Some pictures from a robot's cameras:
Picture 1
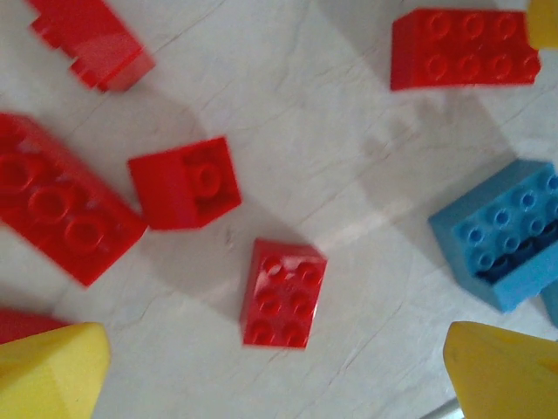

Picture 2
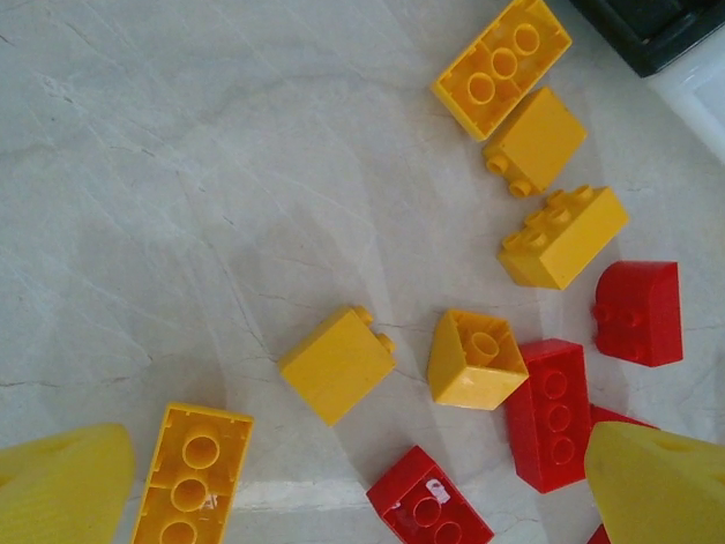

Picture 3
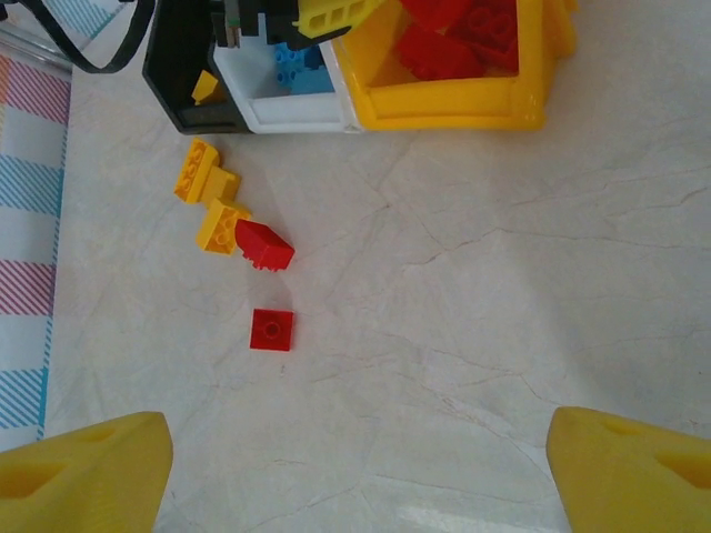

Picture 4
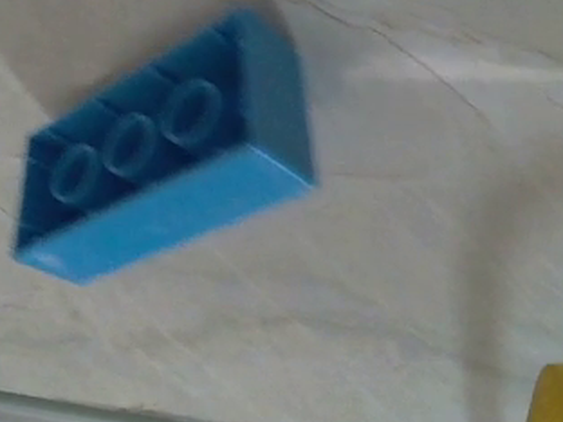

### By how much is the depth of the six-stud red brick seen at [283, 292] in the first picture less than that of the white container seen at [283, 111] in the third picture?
18 cm

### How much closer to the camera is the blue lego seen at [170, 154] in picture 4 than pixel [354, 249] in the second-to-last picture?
20 cm

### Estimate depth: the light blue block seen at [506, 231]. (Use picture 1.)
17 cm

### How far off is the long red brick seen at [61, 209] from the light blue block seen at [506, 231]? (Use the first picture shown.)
20 cm

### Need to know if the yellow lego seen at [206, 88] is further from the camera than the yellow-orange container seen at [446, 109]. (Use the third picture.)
yep

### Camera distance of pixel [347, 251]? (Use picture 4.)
17 cm

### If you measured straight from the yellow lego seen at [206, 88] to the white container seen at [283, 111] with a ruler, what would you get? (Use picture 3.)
13 cm

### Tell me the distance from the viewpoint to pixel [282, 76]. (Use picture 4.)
13 cm

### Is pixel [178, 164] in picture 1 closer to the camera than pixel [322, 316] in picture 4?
yep

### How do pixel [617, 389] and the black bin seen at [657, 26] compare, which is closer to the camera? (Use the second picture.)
the black bin seen at [657, 26]

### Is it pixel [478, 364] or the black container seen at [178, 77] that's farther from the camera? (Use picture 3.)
the black container seen at [178, 77]

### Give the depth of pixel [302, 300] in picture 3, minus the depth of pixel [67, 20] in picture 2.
19 cm

